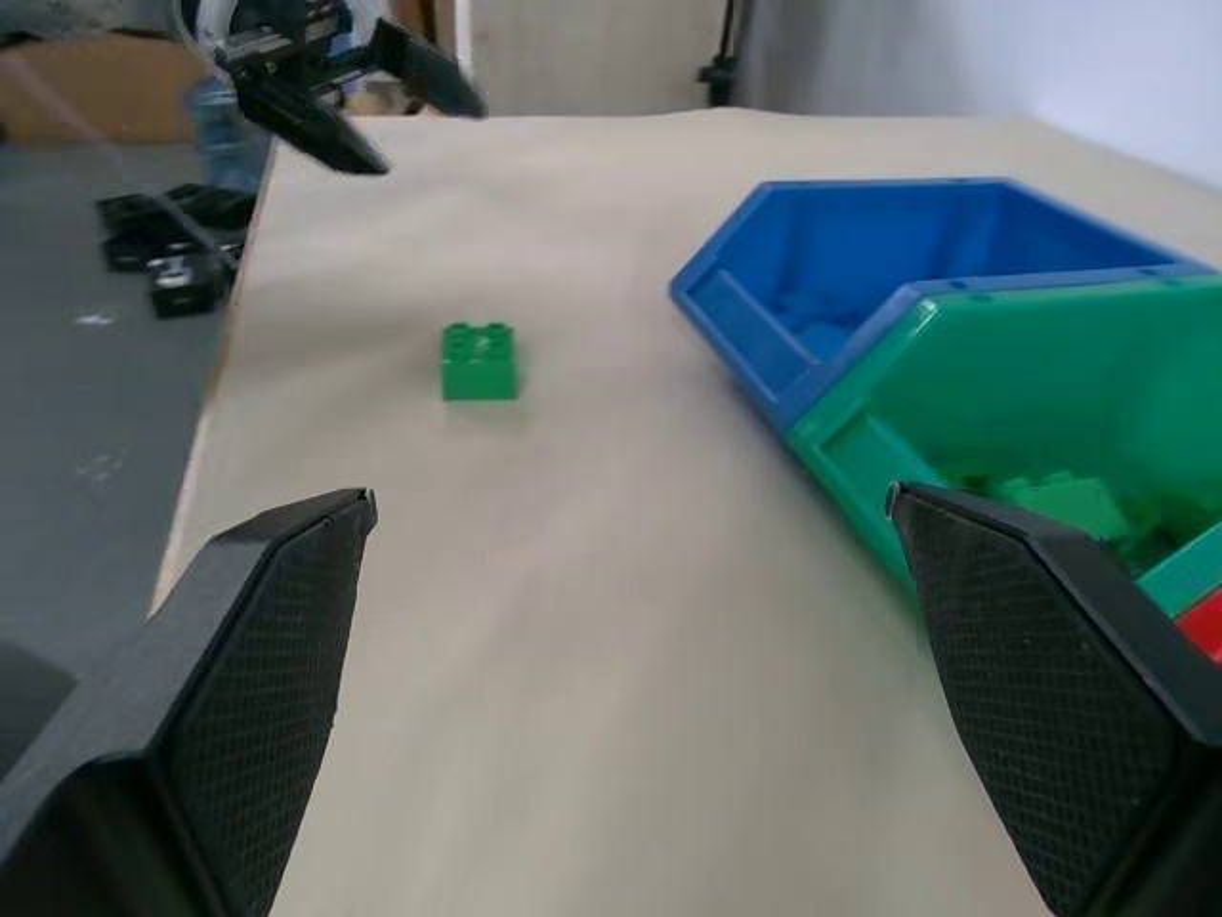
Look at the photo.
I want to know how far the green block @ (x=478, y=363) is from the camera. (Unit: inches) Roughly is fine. Somewhere near 12 in.
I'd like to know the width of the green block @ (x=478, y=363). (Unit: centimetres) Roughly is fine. It's about 3 cm across.
